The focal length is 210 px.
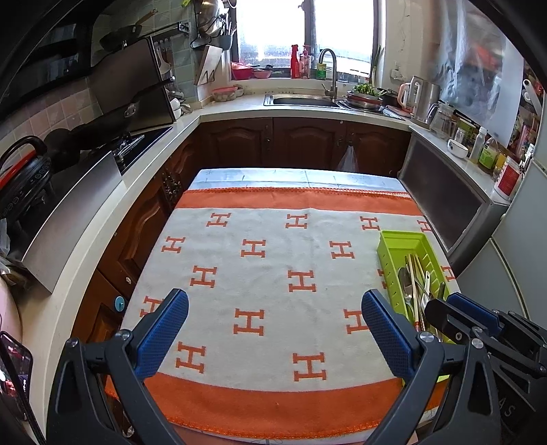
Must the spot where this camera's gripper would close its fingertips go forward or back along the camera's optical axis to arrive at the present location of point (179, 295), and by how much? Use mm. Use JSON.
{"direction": "back", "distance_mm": 27}

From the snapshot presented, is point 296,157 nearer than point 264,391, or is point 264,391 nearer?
point 264,391

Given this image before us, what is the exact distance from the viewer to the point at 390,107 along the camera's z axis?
1051mm

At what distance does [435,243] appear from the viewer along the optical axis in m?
0.407

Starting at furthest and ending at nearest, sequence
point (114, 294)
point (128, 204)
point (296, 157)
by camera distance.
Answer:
point (296, 157) → point (128, 204) → point (114, 294)

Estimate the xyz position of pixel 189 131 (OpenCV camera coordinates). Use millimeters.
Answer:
(-339, -414, 747)

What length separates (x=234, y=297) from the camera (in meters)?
0.333

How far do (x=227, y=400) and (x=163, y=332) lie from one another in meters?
0.225

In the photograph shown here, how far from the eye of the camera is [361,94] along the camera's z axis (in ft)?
2.989

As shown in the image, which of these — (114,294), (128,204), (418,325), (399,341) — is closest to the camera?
(399,341)

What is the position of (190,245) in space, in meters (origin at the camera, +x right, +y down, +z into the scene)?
(-0.168, 0.028, 0.412)

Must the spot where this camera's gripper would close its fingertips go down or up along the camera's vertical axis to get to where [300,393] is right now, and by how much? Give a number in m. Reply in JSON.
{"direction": "down", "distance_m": 0.182}

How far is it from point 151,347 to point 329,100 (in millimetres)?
1459

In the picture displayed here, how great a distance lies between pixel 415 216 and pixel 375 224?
0.152 metres

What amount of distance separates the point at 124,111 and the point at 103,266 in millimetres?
497

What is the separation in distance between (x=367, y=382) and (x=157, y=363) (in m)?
0.290

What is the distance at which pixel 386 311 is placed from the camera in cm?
8.5

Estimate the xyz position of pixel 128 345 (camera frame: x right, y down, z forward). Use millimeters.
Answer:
(-58, 45, 61)

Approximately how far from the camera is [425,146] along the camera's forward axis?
29.41 inches

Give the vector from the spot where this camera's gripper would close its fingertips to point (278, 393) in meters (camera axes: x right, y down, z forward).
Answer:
(0.009, 0.182, 0.093)

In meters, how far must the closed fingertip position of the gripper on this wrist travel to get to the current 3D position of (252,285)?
0.228

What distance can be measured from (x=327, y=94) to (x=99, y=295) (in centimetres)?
147.2

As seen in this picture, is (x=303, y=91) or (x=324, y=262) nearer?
(x=324, y=262)

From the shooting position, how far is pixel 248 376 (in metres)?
0.242

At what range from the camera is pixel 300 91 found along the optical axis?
3.951 feet

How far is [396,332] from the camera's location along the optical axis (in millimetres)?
72
